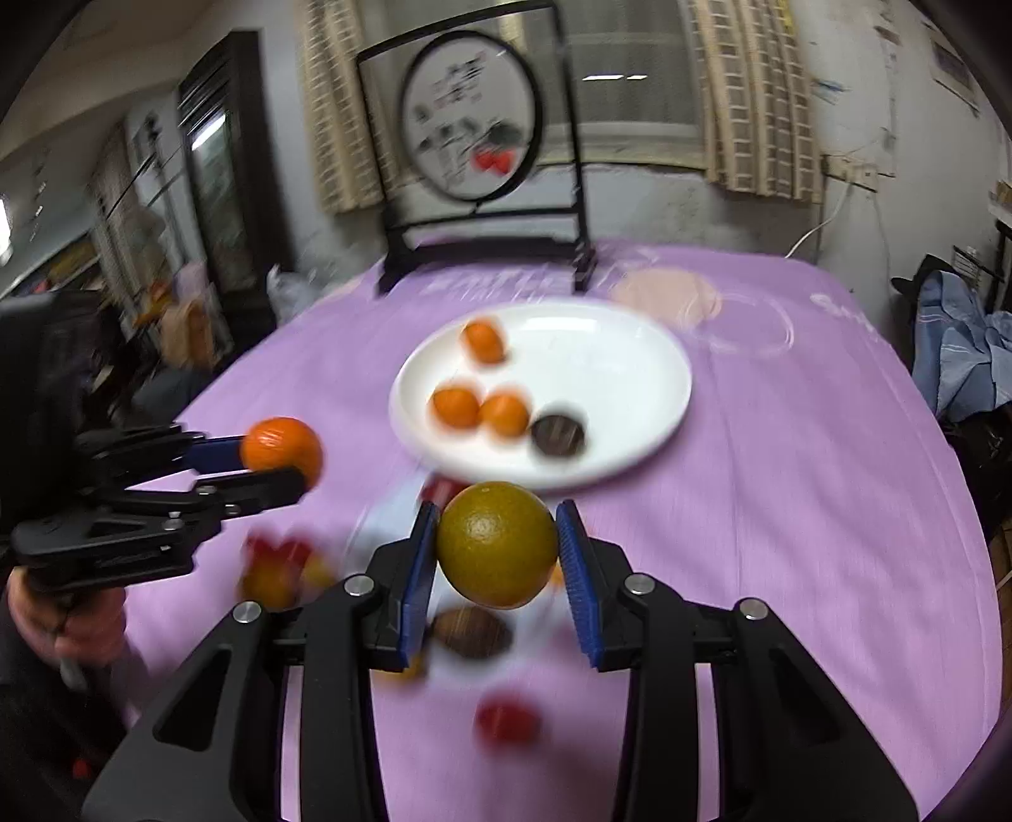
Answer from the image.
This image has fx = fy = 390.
left or right: which way does the orange located at (283, 441) go to reach the dark brown fruit located at (560, 435)?
A) left
B) right
B) right
compared to the orange located at (283, 441), is the dark brown fruit located at (560, 435) farther from or closer to the camera?
A) farther
B) closer
A) farther
Is the dark brown fruit located at (560, 435) too wide to fit in the gripper, which opens to 2 cm?
A) No
B) Yes
B) Yes
